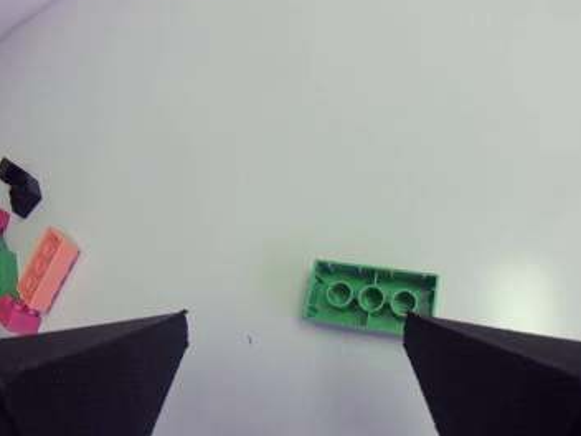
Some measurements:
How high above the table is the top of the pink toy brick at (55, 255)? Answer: 0.022 m.
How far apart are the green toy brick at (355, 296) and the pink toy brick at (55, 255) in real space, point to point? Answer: 0.225 m.
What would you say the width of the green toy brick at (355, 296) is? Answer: 0.030 m.
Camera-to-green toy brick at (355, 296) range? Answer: 0.180 m.
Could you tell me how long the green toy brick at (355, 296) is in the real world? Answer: 0.063 m.
